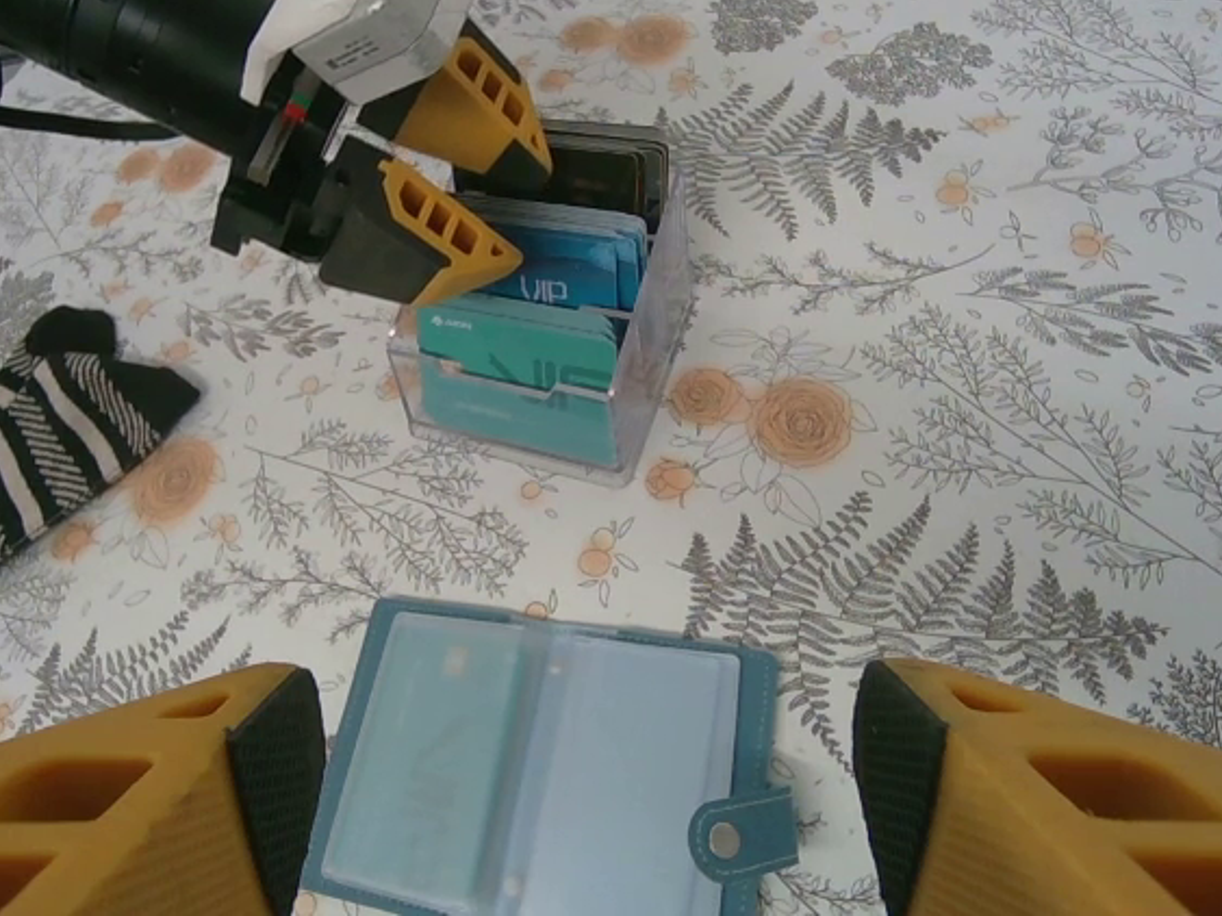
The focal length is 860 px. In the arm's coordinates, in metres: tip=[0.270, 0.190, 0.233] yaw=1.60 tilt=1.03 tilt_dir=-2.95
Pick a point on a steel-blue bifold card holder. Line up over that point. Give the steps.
Steel-blue bifold card holder: pixel (526, 769)
Spot straight below the gripper: (753, 833)
Offset right in the image ≈ -0.078 m
Offset up in the image ≈ 0.023 m
Image right, in the arm's axes = (cos(yaw), sin(yaw)) = (cos(1.60), sin(1.60)) = (-0.029, 1.000)
Image up, in the arm's axes = (-sin(yaw), cos(yaw)) = (-1.000, -0.029)
Move = offset right × image right + offset up × image up = -0.078 × (-0.029, 1.000) + 0.023 × (-1.000, -0.029) = (-0.021, -0.079) m
Target = tip + move = (0.270, 0.190) + (-0.021, -0.079) = (0.249, 0.111) m
Length of the move = √((-0.021)² + (-0.079)²) = 0.082 m
Lined up before the move (within 0.02 m)? 0.082 ≥ 0.02, so no
